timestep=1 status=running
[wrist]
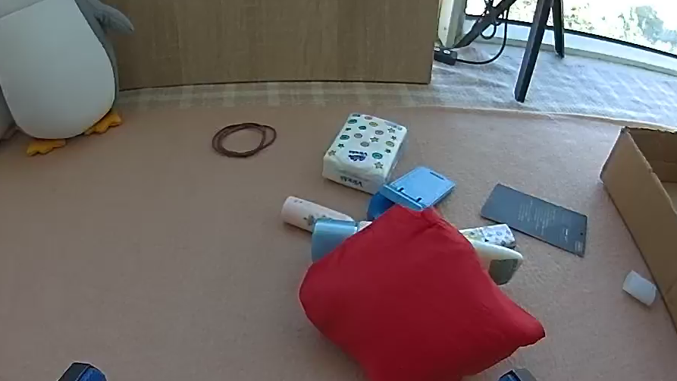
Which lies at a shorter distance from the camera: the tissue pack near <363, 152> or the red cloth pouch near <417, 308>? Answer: the red cloth pouch
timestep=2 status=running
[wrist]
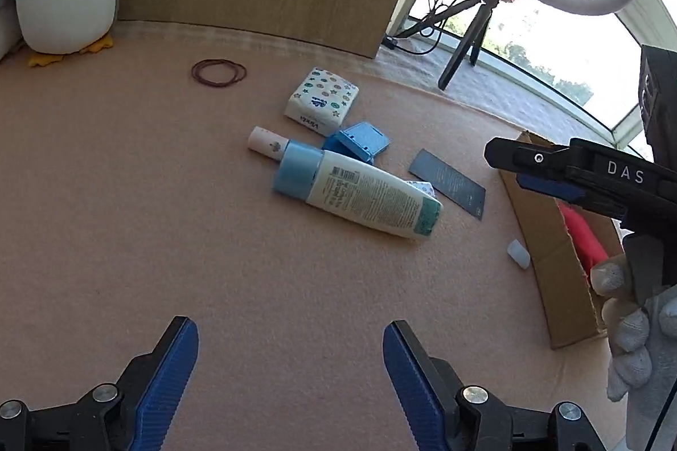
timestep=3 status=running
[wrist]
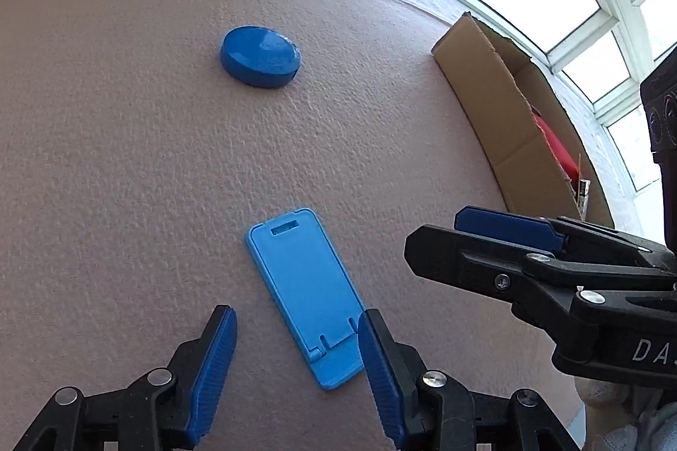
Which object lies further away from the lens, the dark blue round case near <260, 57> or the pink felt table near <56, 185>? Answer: the dark blue round case
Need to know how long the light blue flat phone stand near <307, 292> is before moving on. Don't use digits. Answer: eighty millimetres
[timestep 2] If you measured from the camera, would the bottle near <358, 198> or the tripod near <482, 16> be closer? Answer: the bottle
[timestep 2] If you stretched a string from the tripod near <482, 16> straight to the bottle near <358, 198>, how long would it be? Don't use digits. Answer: four hundred five millimetres
